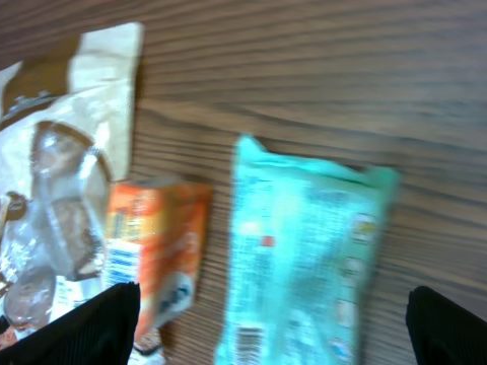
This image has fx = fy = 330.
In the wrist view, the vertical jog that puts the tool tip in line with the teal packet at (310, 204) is 0.2cm up.
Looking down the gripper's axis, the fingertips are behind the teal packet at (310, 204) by 5.5cm.
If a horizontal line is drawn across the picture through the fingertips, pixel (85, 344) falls below it.
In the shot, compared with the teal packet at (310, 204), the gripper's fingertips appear lower.
